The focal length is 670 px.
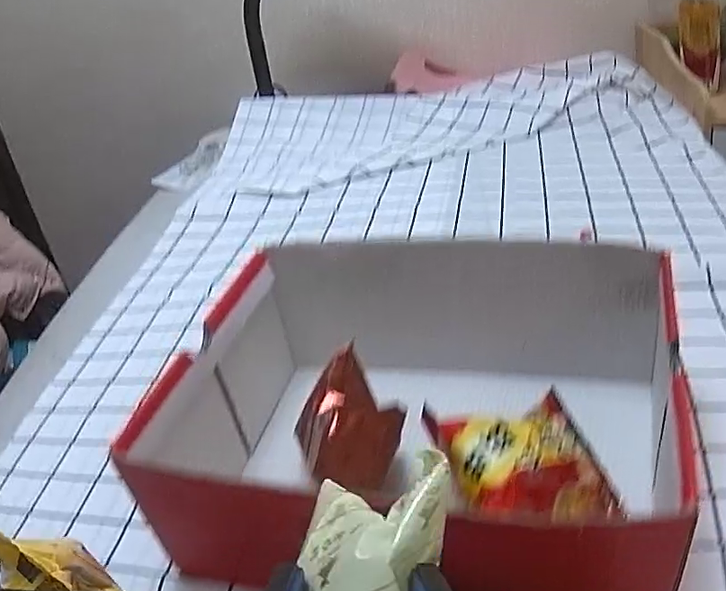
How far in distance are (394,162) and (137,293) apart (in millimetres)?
373

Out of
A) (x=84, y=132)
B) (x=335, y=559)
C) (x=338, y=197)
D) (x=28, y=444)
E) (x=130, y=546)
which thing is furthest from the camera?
(x=84, y=132)

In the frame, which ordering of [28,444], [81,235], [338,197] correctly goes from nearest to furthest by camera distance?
1. [28,444]
2. [338,197]
3. [81,235]

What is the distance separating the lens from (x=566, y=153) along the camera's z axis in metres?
0.833

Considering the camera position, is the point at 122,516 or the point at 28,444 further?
the point at 28,444

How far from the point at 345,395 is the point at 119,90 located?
1.065 m

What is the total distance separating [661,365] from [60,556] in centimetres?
34.5

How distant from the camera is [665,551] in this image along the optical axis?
24.0 centimetres

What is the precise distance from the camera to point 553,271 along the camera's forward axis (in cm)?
42.9

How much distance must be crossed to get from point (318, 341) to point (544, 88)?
65.0 centimetres

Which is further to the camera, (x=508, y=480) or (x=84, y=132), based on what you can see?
(x=84, y=132)

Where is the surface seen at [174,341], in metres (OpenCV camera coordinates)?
(-0.176, 0.040, 0.610)

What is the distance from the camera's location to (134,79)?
4.000 feet

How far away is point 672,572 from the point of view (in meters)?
0.247

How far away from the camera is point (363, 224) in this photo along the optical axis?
29.28 inches

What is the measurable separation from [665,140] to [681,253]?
0.961 ft

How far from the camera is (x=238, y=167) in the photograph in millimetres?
972

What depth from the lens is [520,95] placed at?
3.175 feet

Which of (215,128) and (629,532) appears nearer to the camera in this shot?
(629,532)

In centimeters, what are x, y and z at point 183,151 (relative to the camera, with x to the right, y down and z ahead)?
(-35.5, -29.6, 129.3)

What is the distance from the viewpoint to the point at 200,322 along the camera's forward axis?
0.626 meters

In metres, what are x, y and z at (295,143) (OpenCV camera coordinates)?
(-0.100, -0.231, 0.996)

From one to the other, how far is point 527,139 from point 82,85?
2.880 ft
